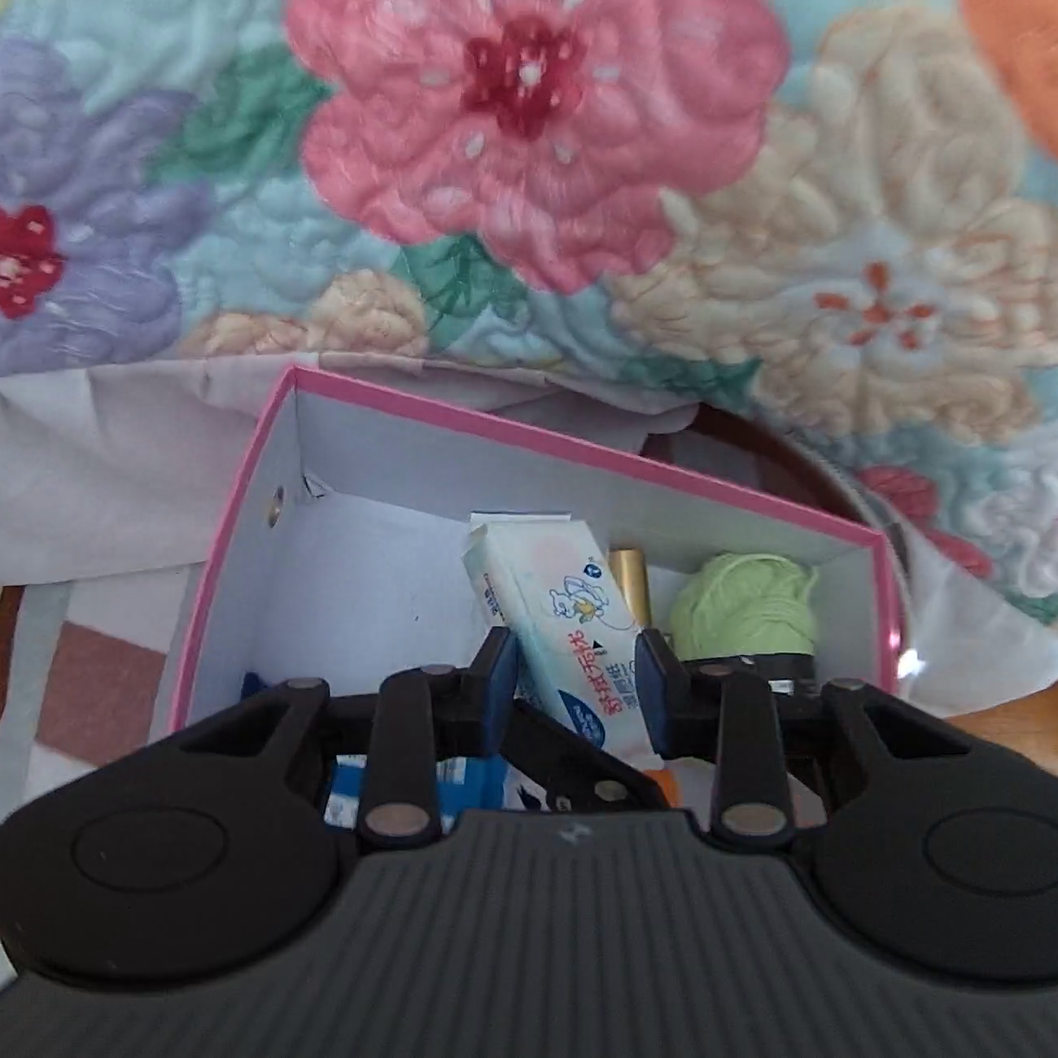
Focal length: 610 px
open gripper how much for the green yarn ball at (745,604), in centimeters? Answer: 6.8 cm
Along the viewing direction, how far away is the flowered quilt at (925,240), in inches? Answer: 5.4 in
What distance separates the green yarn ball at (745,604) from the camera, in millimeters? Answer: 277 mm
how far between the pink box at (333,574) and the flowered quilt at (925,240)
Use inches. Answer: 11.0 in
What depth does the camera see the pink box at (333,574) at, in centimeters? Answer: 28.0 cm
